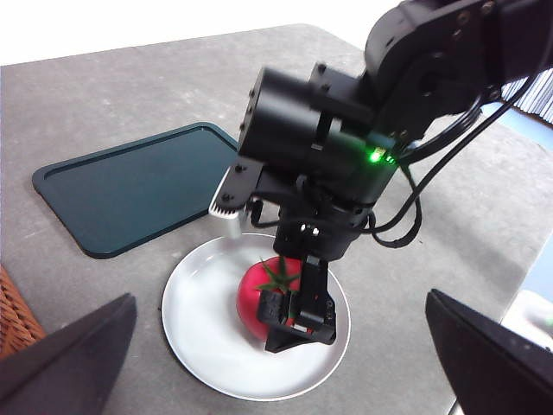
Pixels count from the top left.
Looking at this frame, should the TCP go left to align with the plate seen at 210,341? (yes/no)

Yes.

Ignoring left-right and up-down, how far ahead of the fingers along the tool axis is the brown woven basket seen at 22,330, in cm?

12.5 centimeters.

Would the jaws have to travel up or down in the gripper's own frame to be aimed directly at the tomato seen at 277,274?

Down.

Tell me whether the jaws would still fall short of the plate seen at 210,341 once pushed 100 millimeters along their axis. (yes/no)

Yes.

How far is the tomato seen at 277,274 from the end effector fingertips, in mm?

239 millimeters.

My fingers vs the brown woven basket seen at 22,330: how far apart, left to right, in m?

Left: 0.186 meters.

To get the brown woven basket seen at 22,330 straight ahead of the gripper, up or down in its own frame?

Down.

